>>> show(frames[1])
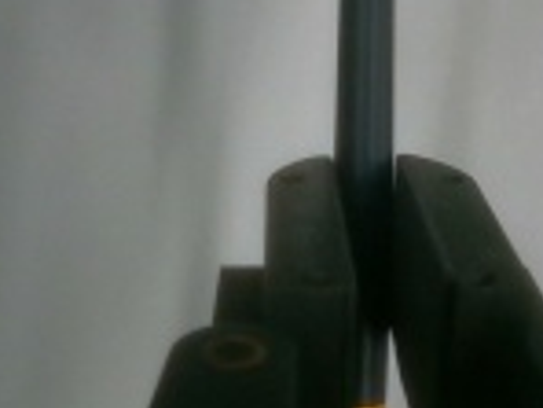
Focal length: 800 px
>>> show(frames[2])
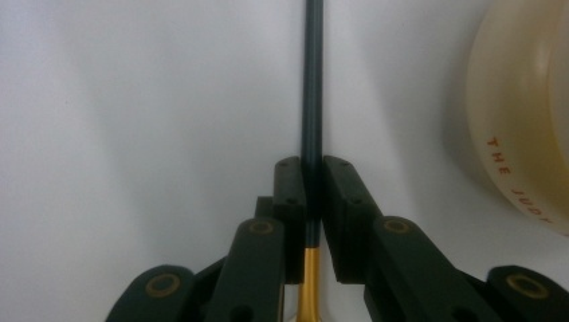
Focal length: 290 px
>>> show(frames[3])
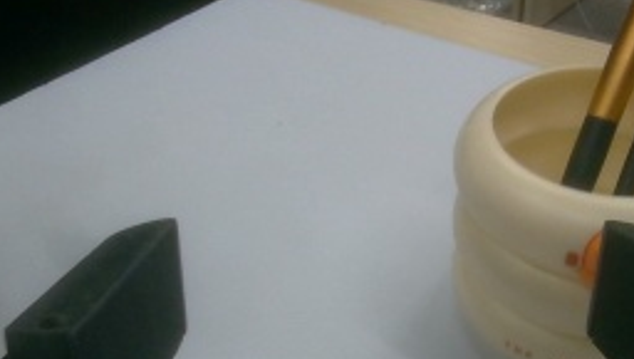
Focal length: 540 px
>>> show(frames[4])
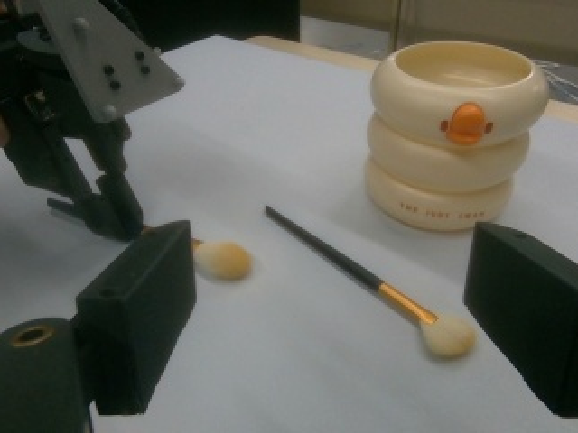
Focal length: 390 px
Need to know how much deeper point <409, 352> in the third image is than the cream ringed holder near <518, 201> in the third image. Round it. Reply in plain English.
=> 7 cm.
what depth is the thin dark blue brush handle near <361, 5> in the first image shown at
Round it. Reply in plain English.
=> Around 9 cm.
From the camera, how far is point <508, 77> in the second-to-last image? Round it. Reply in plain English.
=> Approximately 40 cm.
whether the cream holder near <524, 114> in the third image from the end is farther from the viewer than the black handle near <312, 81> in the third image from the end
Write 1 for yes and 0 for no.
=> 0
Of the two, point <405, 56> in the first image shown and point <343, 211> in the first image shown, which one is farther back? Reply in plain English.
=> My answer is point <405, 56> in the first image shown.
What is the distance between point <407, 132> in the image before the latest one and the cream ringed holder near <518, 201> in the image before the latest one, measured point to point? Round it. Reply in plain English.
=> Just about 20 cm.
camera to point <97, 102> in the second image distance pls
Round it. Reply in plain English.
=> I'd say 11 cm.
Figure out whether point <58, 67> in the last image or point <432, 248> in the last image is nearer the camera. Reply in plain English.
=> That would be point <58, 67> in the last image.
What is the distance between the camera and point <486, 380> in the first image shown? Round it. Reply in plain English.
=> Roughly 7 cm.
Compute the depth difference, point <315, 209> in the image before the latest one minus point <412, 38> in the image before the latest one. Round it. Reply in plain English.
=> Roughly -15 cm.
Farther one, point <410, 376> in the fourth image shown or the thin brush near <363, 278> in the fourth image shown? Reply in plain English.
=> the thin brush near <363, 278> in the fourth image shown
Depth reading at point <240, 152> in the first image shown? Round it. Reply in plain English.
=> Looks like 17 cm.
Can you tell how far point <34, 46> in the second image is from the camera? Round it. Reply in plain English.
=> Close to 10 cm.
